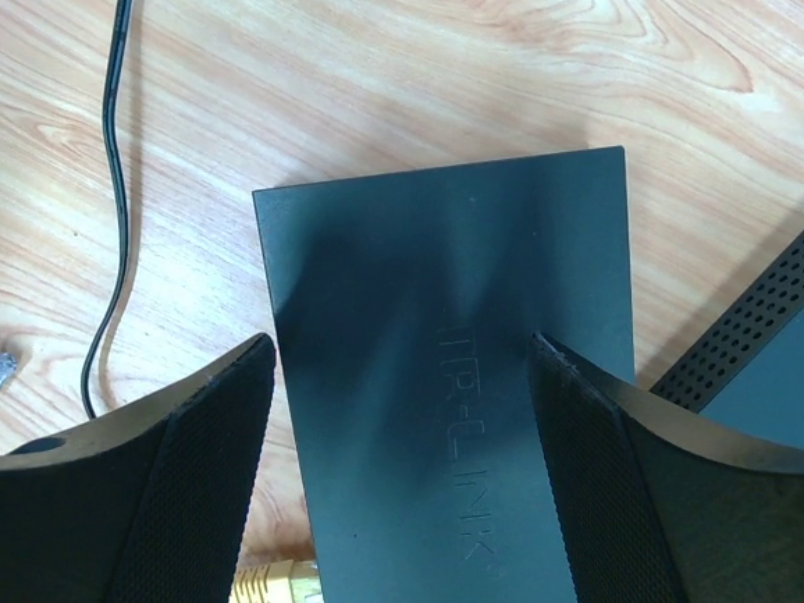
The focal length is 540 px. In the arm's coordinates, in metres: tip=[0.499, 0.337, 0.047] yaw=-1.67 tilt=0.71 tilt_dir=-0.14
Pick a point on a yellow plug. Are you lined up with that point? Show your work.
Yellow plug: at (281, 585)
Where the gripper would land if lowered vertically: (400, 348)
Error right in the image ≈ -0.039 m
Error up in the image ≈ -0.082 m
Image right, in the arm's axes = (cos(yaw), sin(yaw)) = (cos(-1.67), sin(-1.67)) = (-0.099, -0.995)
Image up, in the arm's axes = (-sin(yaw), cos(yaw)) = (0.995, -0.099)
Move = error right · image right + error up · image up = -0.039 · (-0.099, -0.995) + (-0.082) · (0.995, -0.099) = (-0.078, 0.047) m
Target = tip + move = (0.499, 0.337) + (-0.078, 0.047) = (0.421, 0.384) m
Distance to move = √((-0.078)² + 0.047²) = 0.091 m
Lined up (within 0.02 m)? 0.091 ≥ 0.02, so no
